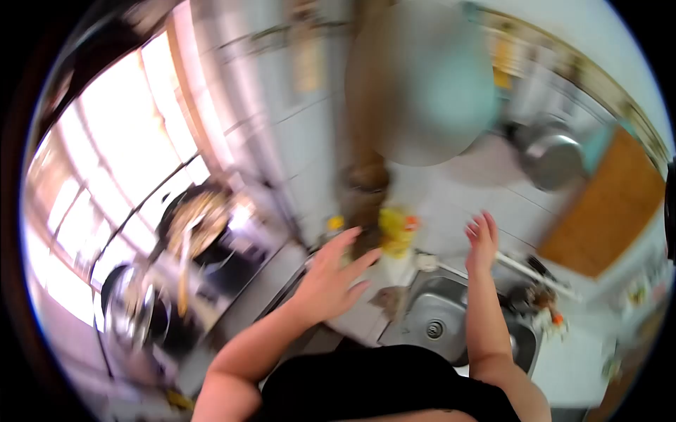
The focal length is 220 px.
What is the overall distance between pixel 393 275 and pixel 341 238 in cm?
59.5

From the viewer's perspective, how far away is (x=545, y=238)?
0.506m

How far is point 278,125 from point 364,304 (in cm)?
65.8

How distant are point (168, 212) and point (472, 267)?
984 mm

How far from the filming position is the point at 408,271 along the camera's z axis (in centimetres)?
85.0

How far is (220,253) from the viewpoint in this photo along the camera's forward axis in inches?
25.35

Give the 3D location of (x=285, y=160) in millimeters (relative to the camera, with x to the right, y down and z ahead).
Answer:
(-154, -116, 470)

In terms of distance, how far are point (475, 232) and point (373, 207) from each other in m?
0.291

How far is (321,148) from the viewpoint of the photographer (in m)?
0.546

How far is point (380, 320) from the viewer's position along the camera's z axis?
0.726 m

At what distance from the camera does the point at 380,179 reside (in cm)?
54.7

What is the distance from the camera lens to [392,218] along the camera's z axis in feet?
2.340

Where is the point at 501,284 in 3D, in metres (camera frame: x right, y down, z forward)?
(0.570, 0.285, 0.660)

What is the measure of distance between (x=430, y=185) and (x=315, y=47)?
17.97 inches

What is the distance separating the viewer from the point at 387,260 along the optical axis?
2.790 feet

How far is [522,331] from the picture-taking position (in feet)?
2.147

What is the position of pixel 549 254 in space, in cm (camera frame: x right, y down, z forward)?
(67.9, 14.9, 50.8)
